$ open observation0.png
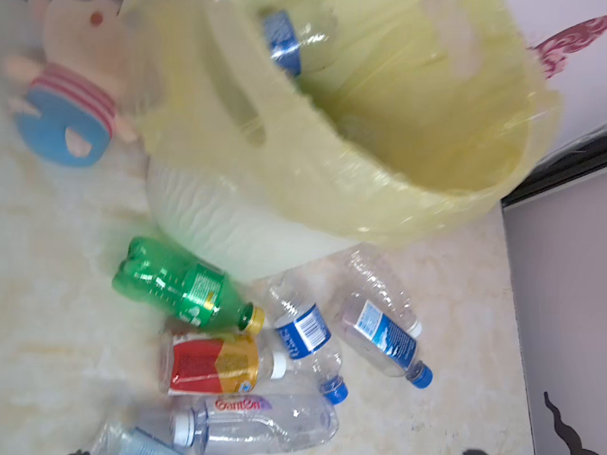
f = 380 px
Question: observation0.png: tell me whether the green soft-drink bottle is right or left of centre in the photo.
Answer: left

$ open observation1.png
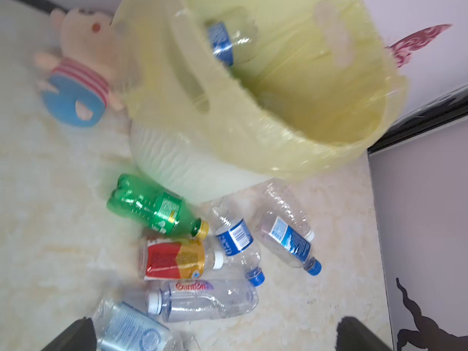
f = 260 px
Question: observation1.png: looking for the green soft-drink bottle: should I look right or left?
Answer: left

